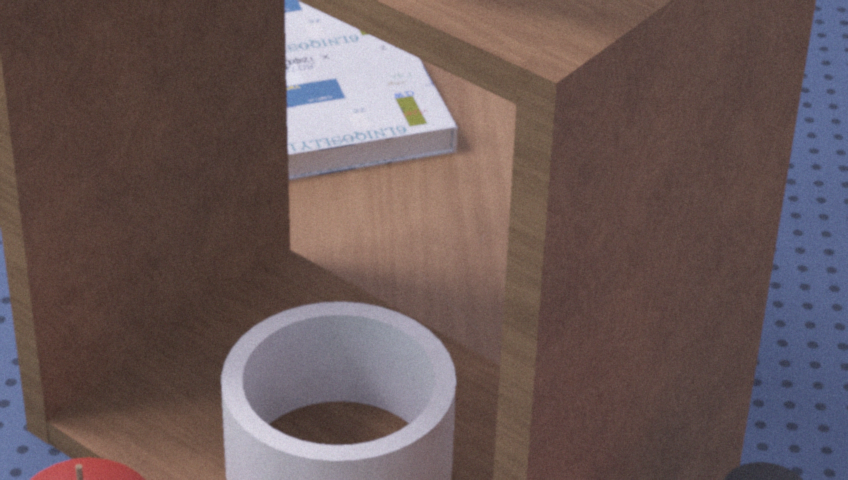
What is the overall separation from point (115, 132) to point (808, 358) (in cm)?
32.6

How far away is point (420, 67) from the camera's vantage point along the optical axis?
1.078m

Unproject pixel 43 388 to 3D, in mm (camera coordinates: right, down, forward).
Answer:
(-156, 61, 860)

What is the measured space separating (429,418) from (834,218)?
0.967ft

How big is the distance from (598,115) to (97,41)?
25.9 cm

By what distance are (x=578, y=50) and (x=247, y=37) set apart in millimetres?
302

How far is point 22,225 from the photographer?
0.807 m

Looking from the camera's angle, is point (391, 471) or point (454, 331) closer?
point (391, 471)

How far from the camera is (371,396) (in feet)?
2.889

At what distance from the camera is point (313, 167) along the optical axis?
102.9cm

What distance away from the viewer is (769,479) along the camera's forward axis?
706 mm

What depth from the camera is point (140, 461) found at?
855 millimetres

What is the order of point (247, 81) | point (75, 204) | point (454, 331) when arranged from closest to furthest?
point (75, 204), point (247, 81), point (454, 331)

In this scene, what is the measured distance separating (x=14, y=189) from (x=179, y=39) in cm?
9.3

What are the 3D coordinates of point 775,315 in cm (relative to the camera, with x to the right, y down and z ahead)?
(16.0, 3.4, 95.6)

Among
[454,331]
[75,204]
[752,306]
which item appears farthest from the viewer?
[454,331]

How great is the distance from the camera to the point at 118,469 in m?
0.792

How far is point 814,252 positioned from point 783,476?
0.991ft

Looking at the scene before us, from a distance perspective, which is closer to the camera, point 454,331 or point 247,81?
point 247,81

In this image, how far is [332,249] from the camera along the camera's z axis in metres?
0.985

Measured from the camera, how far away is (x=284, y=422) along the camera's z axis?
87.4cm

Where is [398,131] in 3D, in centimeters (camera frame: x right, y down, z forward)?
(-1.3, -5.3, 103.3)
